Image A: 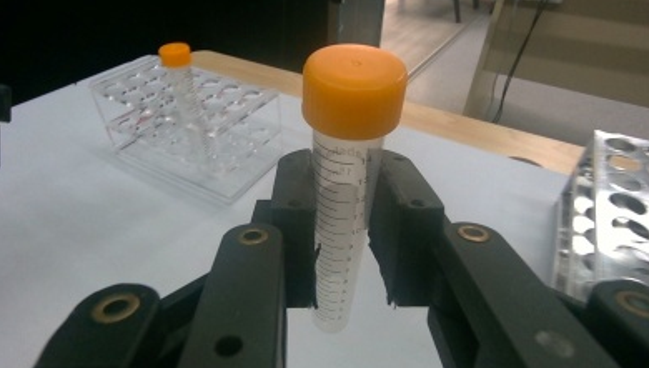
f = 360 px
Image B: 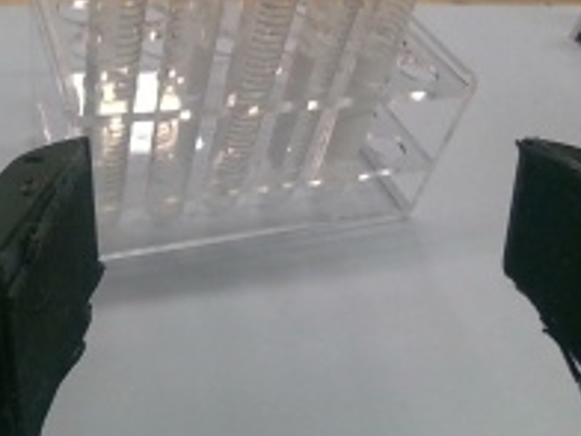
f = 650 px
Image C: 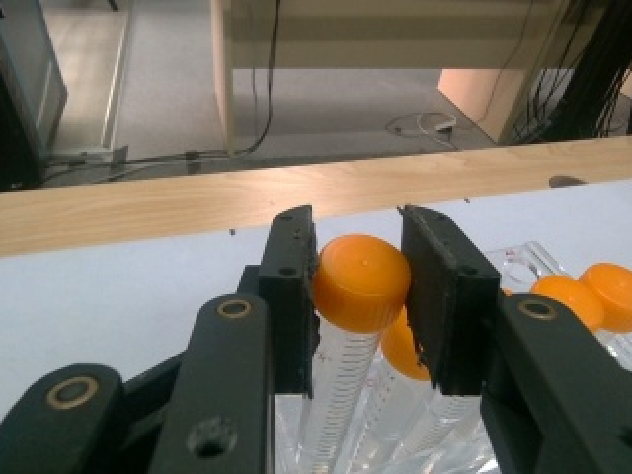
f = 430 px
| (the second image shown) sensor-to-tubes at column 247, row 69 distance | 20.8 cm |
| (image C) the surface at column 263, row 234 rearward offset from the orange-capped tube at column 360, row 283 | 21.8 cm |
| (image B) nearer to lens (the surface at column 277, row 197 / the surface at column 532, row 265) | the surface at column 532, row 265 |
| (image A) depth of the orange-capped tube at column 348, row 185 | 7.6 cm |
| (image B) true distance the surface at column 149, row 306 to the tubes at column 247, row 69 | 9.0 cm |
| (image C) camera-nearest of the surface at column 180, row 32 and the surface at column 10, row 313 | the surface at column 10, row 313 |
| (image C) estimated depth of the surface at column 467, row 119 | 201.8 cm |
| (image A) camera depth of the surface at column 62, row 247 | 26.7 cm |
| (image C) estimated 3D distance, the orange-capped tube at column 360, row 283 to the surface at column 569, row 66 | 190.0 cm |
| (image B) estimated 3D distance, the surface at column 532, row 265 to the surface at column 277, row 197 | 16.0 cm |
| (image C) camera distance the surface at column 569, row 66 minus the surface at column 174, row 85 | -38.8 cm |
